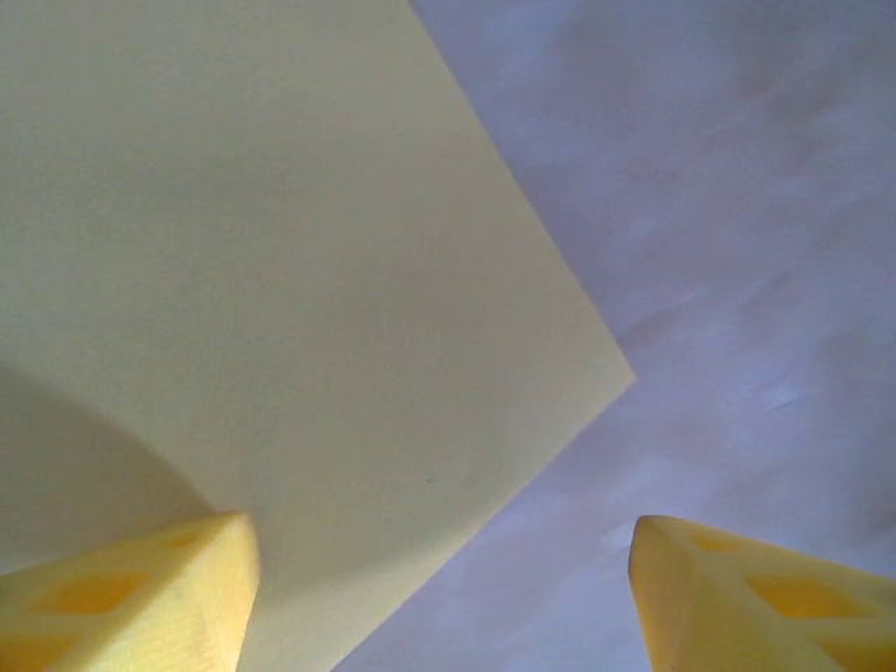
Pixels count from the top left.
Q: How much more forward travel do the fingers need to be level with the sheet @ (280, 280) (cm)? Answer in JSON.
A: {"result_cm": 1.5}
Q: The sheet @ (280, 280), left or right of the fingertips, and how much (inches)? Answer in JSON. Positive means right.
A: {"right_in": -1.0}
